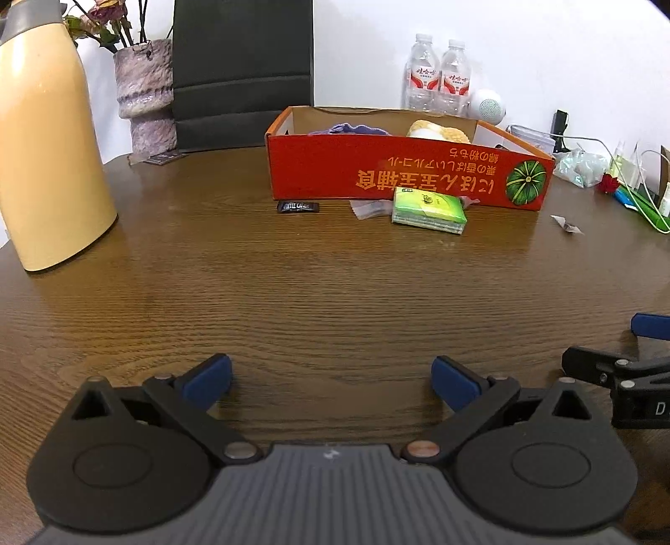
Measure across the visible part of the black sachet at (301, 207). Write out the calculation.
True size: about 4.1 cm
Edges: (276, 207), (319, 207)
Size in the image = 319 - 276 = 43 px
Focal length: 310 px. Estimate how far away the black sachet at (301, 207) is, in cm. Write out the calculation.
Depth = focal length * true size / size in the image = 310 * 4.1 / 43 = 29.6 cm
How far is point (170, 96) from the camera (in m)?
0.444
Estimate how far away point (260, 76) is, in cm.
42.1
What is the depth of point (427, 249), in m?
0.241
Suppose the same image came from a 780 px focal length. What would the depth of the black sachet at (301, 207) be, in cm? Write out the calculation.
Depth = focal length * true size / size in the image = 780 * 4.1 / 43 = 74.4 cm
